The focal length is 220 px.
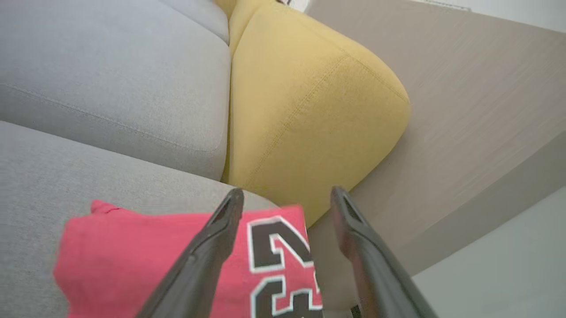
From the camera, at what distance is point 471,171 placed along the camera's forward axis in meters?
0.41

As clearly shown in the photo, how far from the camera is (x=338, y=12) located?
3.332ft

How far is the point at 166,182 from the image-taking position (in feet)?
1.06

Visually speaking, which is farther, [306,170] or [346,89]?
[306,170]

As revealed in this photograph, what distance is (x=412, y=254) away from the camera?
1.674ft

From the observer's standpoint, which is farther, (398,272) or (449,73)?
(449,73)

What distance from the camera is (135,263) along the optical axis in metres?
0.16

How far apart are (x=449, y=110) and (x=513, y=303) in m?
0.45

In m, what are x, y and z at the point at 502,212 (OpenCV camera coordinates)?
(0.463, 0.075, 0.442)

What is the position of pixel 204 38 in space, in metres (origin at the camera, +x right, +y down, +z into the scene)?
(-0.360, -0.632, 0.983)

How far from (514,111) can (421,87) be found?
20.8cm

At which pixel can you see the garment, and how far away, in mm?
(111, 261), 153 mm

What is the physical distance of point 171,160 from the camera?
0.45 meters

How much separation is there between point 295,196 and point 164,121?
34.0 centimetres

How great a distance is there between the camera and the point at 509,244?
48.1cm

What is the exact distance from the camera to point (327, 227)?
634mm

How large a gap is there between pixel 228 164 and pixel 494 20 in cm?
69.5

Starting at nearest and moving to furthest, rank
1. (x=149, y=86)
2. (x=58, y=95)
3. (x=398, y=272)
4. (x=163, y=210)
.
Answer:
1. (x=398, y=272)
2. (x=163, y=210)
3. (x=58, y=95)
4. (x=149, y=86)
